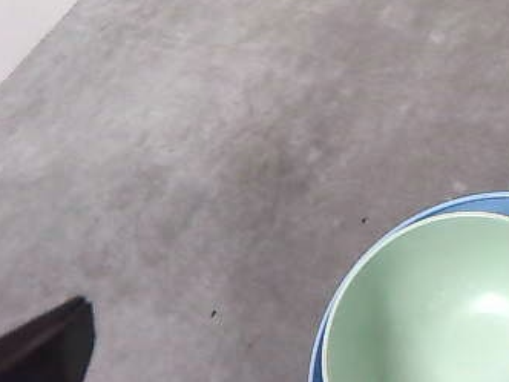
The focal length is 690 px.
The green bowl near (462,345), relative to the gripper: left side or right side?
right
Up or down from the gripper's aim in the wrist cam: how far to the green bowl?
16.7 centimetres down
Determine if the end effector, advanced 30 centimetres along its pointing direction, would still be short of the green bowl.
no
